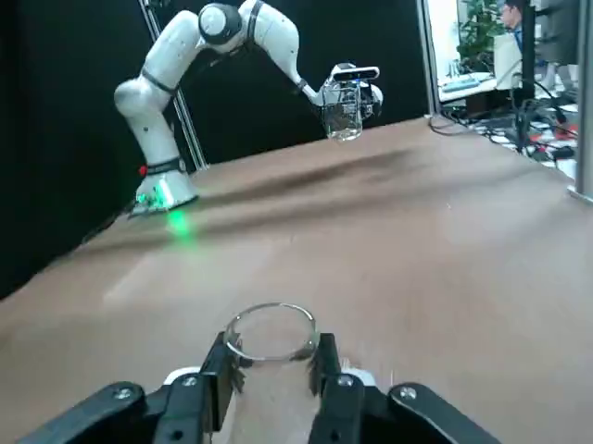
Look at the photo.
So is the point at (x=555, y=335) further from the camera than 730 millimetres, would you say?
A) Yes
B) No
B)
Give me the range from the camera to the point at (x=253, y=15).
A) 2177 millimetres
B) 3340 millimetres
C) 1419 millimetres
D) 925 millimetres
D)
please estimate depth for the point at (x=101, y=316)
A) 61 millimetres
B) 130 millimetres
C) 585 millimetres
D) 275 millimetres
C)
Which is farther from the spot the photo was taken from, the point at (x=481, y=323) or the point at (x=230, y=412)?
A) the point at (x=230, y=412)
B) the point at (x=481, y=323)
B)
